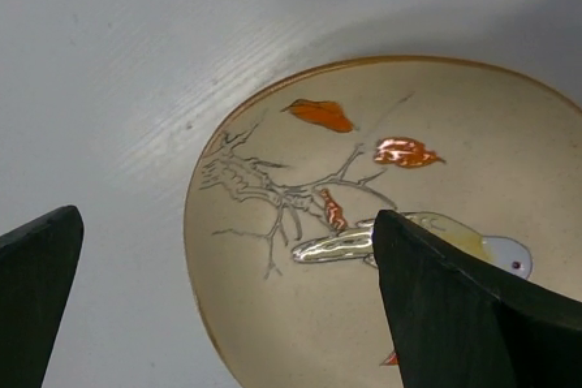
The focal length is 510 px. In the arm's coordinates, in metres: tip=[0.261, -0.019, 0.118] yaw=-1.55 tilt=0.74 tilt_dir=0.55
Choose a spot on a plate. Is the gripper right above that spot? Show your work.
Plate: at (465, 146)
Where the gripper would land: (321, 150)
Error right in the picture ≈ 0.059 m
Error up in the picture ≈ 0.008 m
Picture right, in the arm's axes = (cos(yaw), sin(yaw)) = (cos(-1.55), sin(-1.55)) = (0.021, -1.000)
Picture up, in the arm's axes = (-sin(yaw), cos(yaw)) = (1.000, 0.021)
Move = error right × picture right + error up × picture up = 0.059 × (0.021, -1.000) + 0.008 × (1.000, 0.021) = (0.009, -0.059) m
Target = tip + move = (0.261, -0.019) + (0.009, -0.059) = (0.270, -0.078) m
Length of the move = √(0.009² + (-0.059)²) = 0.060 m
Lined up (within 0.02 m)? 0.060 ≥ 0.02, so no
